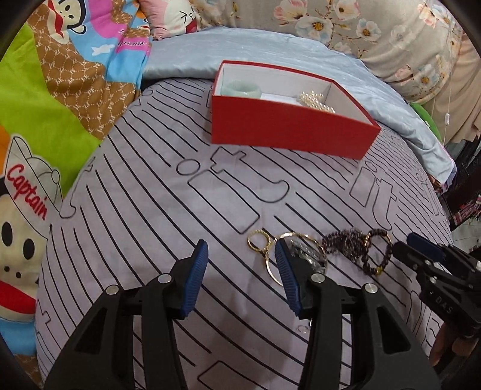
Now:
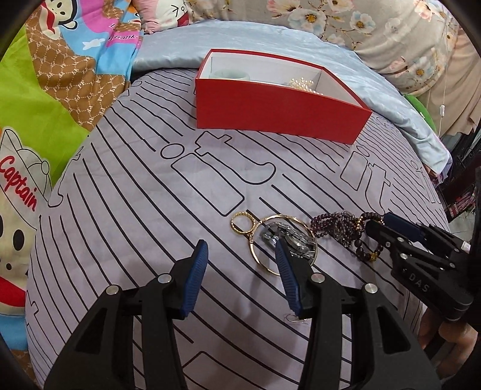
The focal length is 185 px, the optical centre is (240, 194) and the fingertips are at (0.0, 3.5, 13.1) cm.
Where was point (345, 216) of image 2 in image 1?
[354, 233]
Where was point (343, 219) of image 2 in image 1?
[352, 236]
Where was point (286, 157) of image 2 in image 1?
[299, 174]
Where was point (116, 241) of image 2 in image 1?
[133, 255]
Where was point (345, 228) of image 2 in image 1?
[354, 245]
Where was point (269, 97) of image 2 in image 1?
[282, 115]
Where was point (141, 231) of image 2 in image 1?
[158, 246]
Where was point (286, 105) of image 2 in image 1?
[299, 123]
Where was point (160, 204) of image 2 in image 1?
[178, 221]
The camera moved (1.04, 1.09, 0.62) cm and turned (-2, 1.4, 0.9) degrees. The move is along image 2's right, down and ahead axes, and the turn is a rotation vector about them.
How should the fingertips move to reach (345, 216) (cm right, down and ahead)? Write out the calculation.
In image 1: (354, 233)
Lens distortion: too large to triangulate
Estimated depth ≈ 15.4 cm
Right of the camera ≈ 10.0 cm
Down from the camera ≈ 2.1 cm
Offset = (right, down, depth) - fingertips = (10.0, 2.1, 15.4) - (0.0, 3.5, 13.1) = (10.0, -1.4, 2.3) cm
Would closing now pinch that exact spot? no
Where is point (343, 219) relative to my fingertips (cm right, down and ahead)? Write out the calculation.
In image 1: (352, 236)
Lens distortion: too large to triangulate
Estimated depth ≈ 15.3 cm
Right of the camera ≈ 9.6 cm
Down from the camera ≈ 2.3 cm
Offset = (right, down, depth) - fingertips = (9.6, 2.3, 15.3) - (0.0, 3.5, 13.1) = (9.6, -1.2, 2.2) cm
Would closing now pinch that exact spot? no
